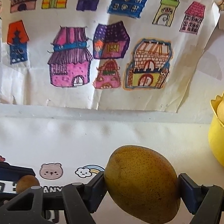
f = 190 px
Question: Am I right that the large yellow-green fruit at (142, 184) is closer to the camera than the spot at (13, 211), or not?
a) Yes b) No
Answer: b) No

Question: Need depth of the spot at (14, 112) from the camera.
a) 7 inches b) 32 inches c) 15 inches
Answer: c) 15 inches

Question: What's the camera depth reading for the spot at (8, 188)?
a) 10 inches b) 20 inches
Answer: a) 10 inches

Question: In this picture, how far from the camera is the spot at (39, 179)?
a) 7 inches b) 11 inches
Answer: b) 11 inches

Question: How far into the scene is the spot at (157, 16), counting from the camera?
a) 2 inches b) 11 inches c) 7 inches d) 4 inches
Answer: b) 11 inches

